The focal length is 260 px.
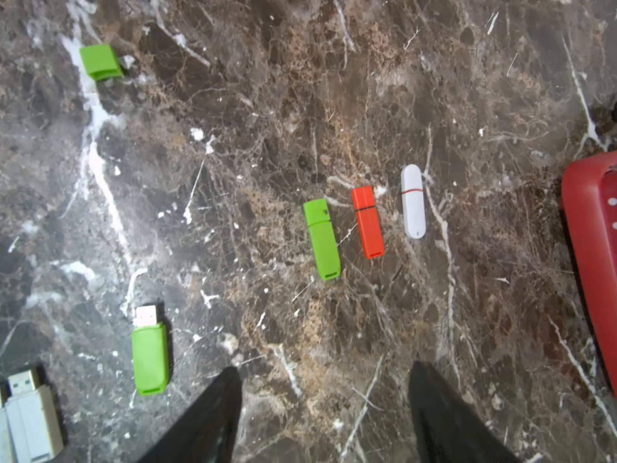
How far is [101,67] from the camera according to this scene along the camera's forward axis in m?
0.181

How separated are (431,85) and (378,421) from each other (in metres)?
0.282

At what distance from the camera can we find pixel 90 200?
0.186m

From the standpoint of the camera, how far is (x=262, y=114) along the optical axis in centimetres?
20.5

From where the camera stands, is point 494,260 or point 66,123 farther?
point 494,260

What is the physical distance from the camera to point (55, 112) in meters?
0.183

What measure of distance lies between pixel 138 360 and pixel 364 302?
16.6 cm

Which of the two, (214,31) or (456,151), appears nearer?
(214,31)

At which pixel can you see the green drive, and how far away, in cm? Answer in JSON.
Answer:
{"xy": [149, 359], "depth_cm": 18.2}

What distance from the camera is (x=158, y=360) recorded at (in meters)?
0.183

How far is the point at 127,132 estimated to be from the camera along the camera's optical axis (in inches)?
7.47

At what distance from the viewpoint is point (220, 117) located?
20.0 centimetres

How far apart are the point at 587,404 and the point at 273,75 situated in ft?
1.445

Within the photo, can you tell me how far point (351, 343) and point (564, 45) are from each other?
1.208 ft

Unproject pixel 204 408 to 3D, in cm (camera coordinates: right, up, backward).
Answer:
(-2.8, -4.6, -7.4)

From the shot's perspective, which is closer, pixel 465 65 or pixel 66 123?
pixel 66 123

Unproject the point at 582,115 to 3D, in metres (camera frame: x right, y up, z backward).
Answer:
(0.301, 0.118, -0.261)

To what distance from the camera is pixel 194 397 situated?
194 millimetres
